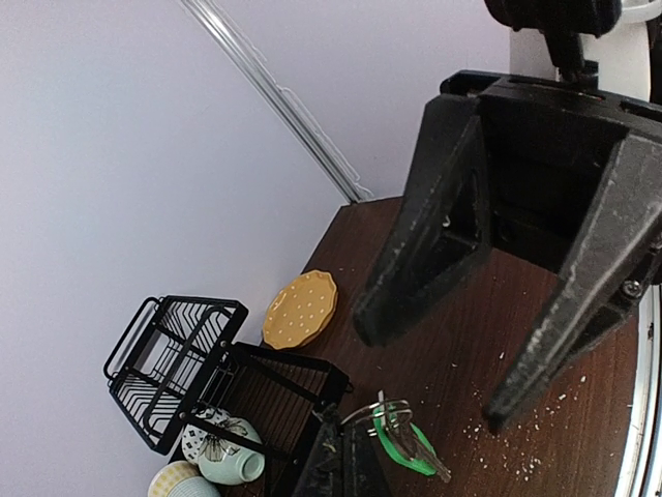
(1) Of the two, the spot at (542, 410) and the spot at (461, 59), which one is farther back? Reply in plain English.
Solution: Of the spot at (542, 410) and the spot at (461, 59), the one sitting further away is the spot at (461, 59).
(2) Say the depth of the spot at (276, 404). Use cm. Reply in plain English.
Solution: The range from the camera to the spot at (276, 404) is 58.3 centimeters.
(3) Can you tell how far the spot at (544, 412) is from the camera, in cm? Reply in plain English.
Solution: The spot at (544, 412) lies at roughly 33.2 centimeters from the camera.
(4) What's the distance to the spot at (122, 347) from the camera position, in cm? Reply in plain English.
Solution: In this image, the depth of the spot at (122, 347) is roughly 51.9 centimeters.
(5) Guess how far the spot at (314, 108) is from the lens. Use cm. Reply in plain English.
Solution: From the lens, the spot at (314, 108) is about 78.3 centimeters away.
(6) From the spot at (276, 404), how far is the spot at (542, 410), in cm? Reply in plain English.
Solution: The direct distance between the spot at (276, 404) and the spot at (542, 410) works out to 43.9 centimeters.
(7) For this image, determine the depth of the spot at (181, 64). Use cm. Reply in plain English.
Solution: The spot at (181, 64) is at a depth of 62.4 centimeters.
